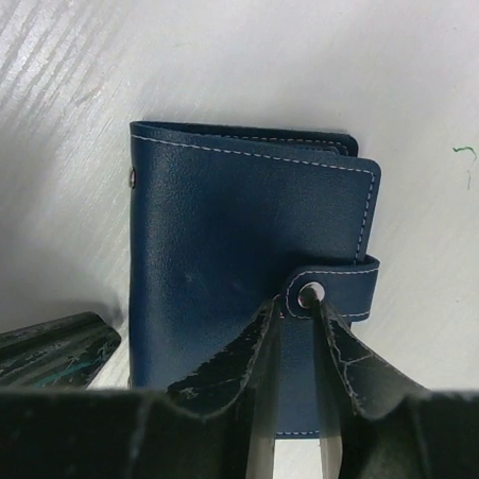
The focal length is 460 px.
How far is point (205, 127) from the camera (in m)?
0.145
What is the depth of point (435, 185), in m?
0.174
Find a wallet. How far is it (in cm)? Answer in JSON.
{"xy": [254, 199], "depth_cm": 14.3}
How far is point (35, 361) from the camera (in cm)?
12.6
